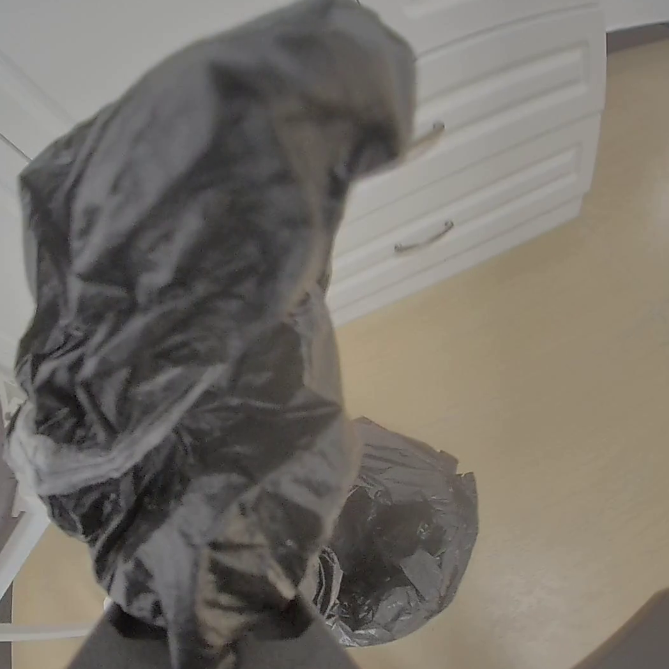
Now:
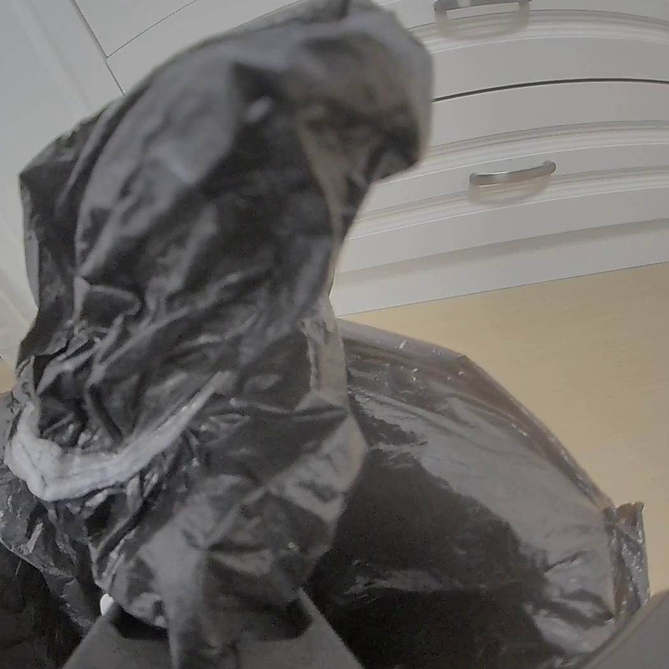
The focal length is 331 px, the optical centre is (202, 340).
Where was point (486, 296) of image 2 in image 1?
[415, 297]
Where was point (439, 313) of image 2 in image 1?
[385, 319]
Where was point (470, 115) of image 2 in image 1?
[393, 212]
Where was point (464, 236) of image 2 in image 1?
[394, 275]
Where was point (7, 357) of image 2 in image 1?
hidden
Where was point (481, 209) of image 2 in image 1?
[403, 258]
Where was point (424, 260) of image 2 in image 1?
[369, 292]
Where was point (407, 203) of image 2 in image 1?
[354, 270]
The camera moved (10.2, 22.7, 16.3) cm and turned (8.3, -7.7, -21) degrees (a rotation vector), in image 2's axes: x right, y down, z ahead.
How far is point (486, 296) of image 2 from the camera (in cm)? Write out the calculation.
Same point in image 1: (415, 297)
Lens distortion: too large to triangulate
Estimated depth ≈ 36.7 cm
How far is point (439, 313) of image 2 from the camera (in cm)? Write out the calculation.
Same point in image 1: (385, 319)
Lens distortion: too large to triangulate
Estimated depth ≈ 39.2 cm
